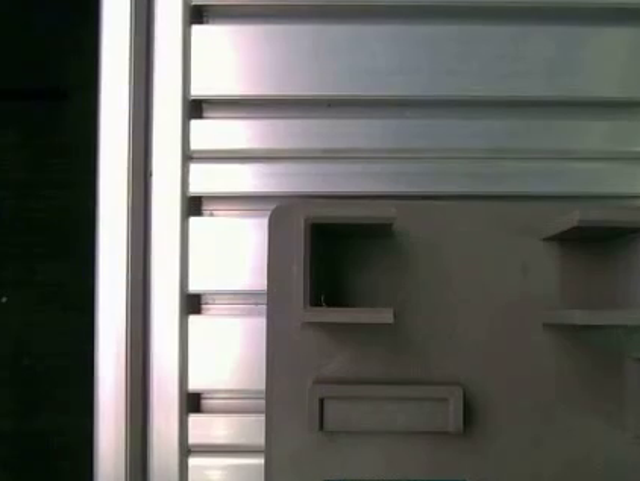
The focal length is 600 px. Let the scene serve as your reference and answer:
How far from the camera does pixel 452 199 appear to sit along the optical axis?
246 millimetres

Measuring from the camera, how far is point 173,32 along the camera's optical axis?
25.9 cm

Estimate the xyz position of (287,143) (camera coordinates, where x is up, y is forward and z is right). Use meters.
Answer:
(0.040, 0.253, -0.013)

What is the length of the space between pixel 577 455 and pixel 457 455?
0.156 ft

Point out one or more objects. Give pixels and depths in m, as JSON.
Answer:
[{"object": "grey holder plate", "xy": [513, 401], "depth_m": 0.228}]

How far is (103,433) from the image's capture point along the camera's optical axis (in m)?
0.242

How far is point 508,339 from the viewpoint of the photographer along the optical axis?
231mm

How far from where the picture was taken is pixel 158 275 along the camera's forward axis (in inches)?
9.82

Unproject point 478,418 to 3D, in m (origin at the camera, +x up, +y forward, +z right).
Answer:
(-0.070, 0.228, 0.062)

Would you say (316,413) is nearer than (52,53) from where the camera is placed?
Yes

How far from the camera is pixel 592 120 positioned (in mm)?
247

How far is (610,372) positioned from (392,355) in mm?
87

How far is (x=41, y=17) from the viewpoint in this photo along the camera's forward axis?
1.178 metres

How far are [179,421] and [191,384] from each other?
15 millimetres

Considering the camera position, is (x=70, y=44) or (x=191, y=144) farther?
(x=70, y=44)

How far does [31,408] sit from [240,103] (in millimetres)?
1041

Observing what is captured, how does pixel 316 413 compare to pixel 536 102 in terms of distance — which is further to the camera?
pixel 536 102

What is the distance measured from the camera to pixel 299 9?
260 millimetres
